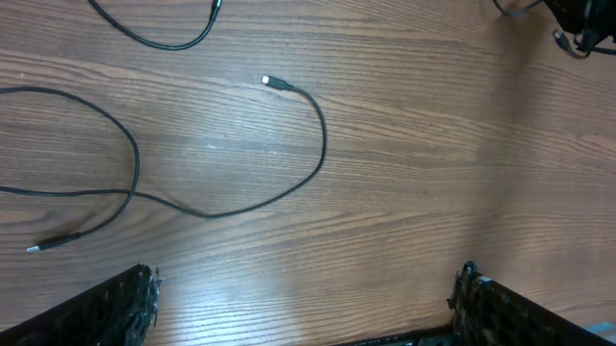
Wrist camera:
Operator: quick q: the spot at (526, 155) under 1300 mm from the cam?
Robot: Yes
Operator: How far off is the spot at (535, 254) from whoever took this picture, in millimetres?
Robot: Roughly 624 mm from the viewpoint.
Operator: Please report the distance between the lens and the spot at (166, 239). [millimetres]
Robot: Around 376 mm.
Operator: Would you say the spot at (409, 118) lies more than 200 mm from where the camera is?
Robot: Yes
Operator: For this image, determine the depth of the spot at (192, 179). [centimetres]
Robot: Roughly 37.9 cm.
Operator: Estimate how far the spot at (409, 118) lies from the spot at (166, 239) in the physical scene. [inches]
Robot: I'd say 15.1 in.
